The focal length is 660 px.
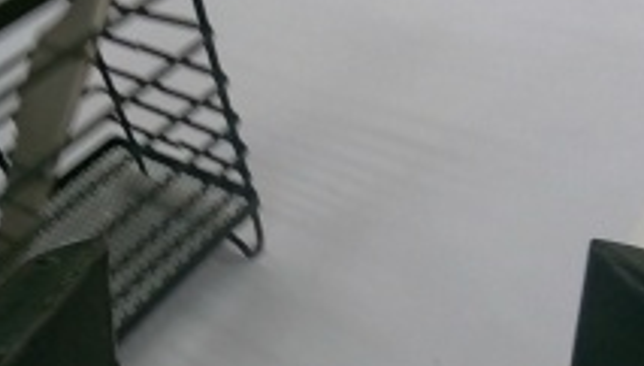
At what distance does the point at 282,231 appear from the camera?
260 millimetres

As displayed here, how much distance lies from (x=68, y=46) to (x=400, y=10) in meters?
0.25

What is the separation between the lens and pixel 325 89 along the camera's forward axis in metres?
0.33

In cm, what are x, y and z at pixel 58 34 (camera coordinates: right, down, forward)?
(-6.5, -3.7, 16.3)

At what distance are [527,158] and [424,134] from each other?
0.148 feet

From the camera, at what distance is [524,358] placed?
0.20 meters

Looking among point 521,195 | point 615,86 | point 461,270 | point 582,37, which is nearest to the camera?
point 461,270

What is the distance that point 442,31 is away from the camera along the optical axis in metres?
0.35

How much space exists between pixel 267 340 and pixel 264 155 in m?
0.10

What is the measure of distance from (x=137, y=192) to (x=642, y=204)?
7.90 inches

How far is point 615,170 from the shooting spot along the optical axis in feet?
0.85

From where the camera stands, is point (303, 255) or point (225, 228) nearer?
point (225, 228)

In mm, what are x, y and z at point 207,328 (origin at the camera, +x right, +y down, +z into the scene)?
(-41, 52, 228)

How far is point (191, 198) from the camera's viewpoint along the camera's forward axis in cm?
27.2

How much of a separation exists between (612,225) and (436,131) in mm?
84

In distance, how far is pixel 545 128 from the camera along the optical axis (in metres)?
0.28

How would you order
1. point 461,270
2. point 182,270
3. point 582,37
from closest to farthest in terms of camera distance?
1. point 182,270
2. point 461,270
3. point 582,37

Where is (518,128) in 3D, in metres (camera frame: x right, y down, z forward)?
(0.083, -0.022, 0.287)

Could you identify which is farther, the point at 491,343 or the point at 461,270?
the point at 461,270

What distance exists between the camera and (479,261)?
23.5cm

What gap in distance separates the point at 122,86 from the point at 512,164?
0.21 metres

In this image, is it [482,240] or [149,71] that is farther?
[149,71]

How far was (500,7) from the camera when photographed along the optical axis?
364mm
